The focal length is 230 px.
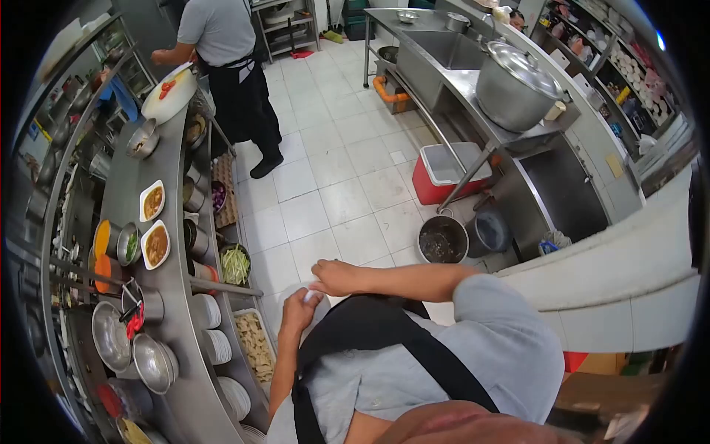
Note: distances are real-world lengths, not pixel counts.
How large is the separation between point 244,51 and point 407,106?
1411mm

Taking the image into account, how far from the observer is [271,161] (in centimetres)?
158.4

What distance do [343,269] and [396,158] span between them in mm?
1326

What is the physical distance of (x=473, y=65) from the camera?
1.039 meters

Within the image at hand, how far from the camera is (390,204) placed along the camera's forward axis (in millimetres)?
1528

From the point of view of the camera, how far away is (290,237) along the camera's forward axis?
147.3 cm

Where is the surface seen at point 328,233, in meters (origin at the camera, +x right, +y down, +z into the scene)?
(-0.179, 0.114, 1.480)

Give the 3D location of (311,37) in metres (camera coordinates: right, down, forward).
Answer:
(-0.526, -2.093, 2.041)

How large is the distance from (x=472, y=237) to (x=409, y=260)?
16.92 inches

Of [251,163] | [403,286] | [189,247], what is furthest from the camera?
[251,163]

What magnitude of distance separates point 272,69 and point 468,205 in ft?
8.001

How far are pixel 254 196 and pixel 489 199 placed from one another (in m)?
1.632

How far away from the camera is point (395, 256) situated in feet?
4.684

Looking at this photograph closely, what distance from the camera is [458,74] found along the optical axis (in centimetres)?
90.5

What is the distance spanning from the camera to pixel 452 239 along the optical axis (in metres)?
1.413

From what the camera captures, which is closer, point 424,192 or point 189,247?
point 189,247

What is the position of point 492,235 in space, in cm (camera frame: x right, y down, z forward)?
(90.9, 12.9, 133.8)

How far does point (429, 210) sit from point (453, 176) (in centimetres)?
32.2

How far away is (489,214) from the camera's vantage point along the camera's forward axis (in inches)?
51.64

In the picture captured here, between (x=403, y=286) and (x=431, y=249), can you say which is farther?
(x=431, y=249)

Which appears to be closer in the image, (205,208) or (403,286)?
(403,286)

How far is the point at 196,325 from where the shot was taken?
516mm

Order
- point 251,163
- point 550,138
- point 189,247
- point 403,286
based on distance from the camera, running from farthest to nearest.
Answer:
point 251,163, point 550,138, point 189,247, point 403,286
